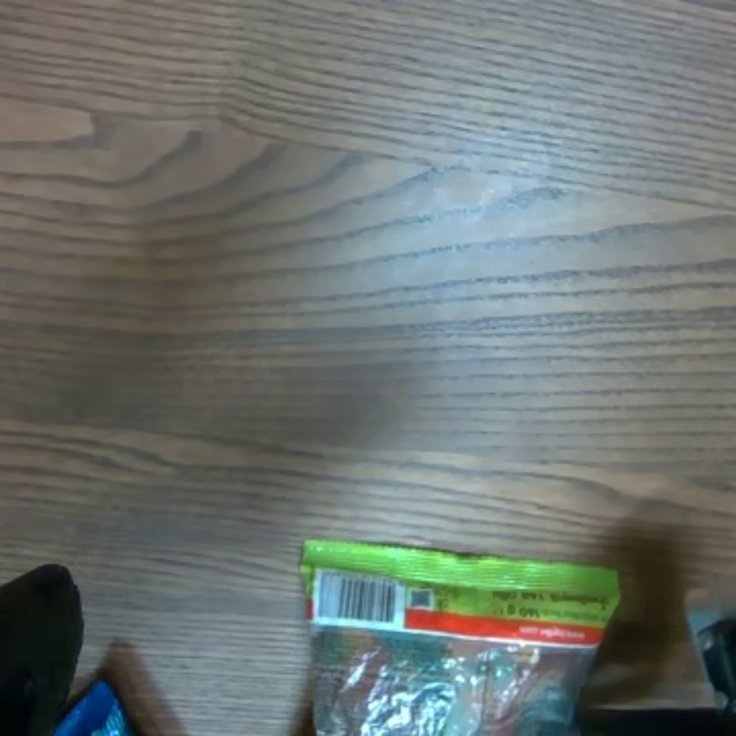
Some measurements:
How far left/right must the TCP travel to sit in line with the barcode at pixel (356, 600)? -> It's 27 mm left.
How far left/right must the TCP travel to sit in line with the packet at pixel (454, 634)? -> It's 17 mm right.
The packet at pixel (454, 634) — how far ahead of the fingertips along the approach axis? -> That'd be 149 mm.
Given the wrist camera frame, should the end effector be moved up or down to point directly at the packet at pixel (454, 634)? -> Down, as the camera sees it.
After going 360 mm forward, am I still short of the barcode at pixel (356, 600)? Yes or no? -> no
